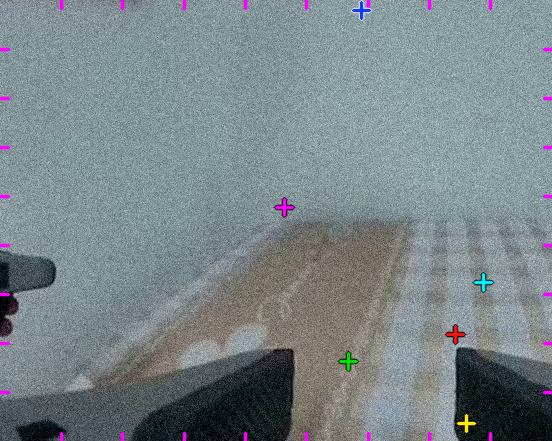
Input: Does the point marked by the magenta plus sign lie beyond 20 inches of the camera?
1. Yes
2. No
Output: 1
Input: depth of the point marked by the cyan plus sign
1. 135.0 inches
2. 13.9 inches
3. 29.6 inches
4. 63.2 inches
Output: 2
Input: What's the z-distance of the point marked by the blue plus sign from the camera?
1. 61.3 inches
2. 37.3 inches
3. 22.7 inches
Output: 3
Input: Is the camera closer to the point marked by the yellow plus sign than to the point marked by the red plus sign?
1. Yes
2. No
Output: 1
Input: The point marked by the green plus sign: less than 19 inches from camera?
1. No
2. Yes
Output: 2
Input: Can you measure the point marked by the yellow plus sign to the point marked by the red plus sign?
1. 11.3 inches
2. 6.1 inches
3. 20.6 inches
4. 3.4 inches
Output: 1
